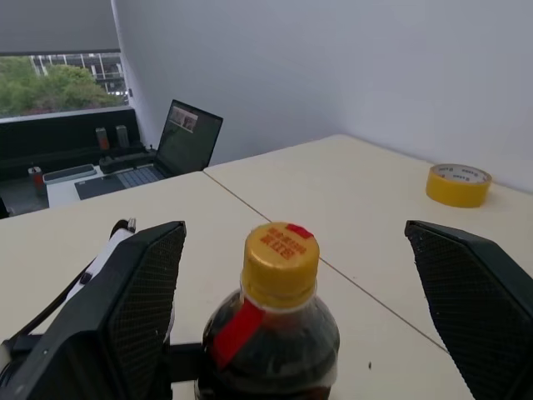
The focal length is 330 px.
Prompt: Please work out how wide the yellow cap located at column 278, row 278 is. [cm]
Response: 2.2

